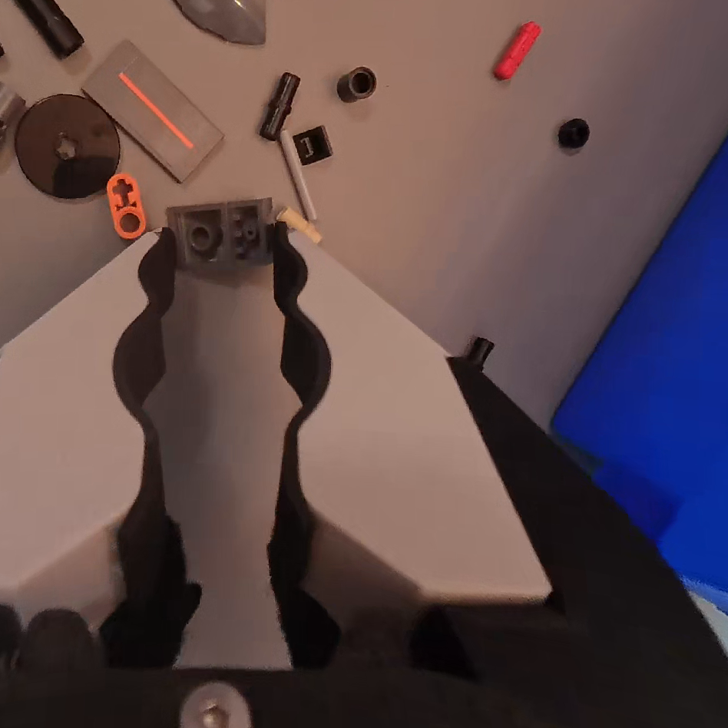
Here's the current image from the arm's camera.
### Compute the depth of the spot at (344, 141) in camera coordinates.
About 15.8cm.

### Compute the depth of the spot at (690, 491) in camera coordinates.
About 15.8cm.

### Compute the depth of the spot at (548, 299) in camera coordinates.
About 19.5cm.

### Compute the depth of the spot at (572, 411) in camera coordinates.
About 19.9cm.

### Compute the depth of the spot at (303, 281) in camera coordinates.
About 11.2cm.

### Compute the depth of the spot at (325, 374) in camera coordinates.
About 9.4cm.

